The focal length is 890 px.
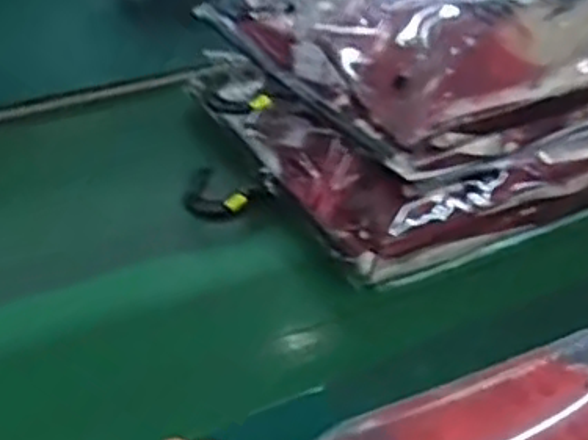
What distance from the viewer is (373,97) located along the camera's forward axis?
2.305 ft

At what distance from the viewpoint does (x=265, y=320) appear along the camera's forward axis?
2.216 ft

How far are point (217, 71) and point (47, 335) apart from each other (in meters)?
0.322

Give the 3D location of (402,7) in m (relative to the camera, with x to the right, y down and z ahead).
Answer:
(0.091, -0.178, 0.768)

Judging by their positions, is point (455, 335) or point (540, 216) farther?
point (540, 216)

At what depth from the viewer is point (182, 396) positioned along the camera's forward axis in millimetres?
651

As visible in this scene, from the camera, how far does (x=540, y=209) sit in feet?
2.425

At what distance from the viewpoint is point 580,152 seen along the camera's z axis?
74.1 cm

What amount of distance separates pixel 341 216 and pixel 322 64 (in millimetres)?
124

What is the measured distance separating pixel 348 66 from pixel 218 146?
14.8cm

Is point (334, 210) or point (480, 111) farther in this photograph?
point (334, 210)

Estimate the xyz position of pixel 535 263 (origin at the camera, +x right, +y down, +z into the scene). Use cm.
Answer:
(19.6, 3.6, 72.3)

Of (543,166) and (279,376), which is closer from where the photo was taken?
(279,376)

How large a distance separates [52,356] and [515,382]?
1.110 ft

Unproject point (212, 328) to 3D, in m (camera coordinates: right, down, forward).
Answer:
(-0.061, 0.081, 0.667)

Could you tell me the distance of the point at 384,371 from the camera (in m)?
0.609

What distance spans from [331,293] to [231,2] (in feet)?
1.006

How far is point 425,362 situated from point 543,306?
0.115 m

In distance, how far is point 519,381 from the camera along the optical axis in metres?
0.487

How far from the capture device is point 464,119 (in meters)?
0.657

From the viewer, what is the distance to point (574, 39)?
72.1 centimetres
